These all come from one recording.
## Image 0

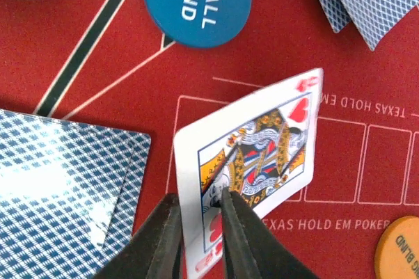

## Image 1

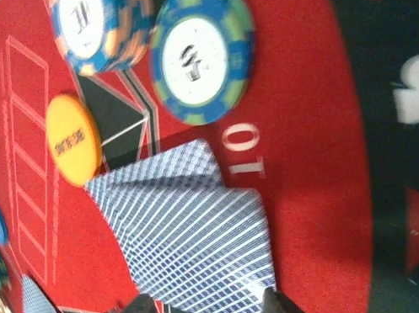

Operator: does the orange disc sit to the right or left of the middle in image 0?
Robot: right
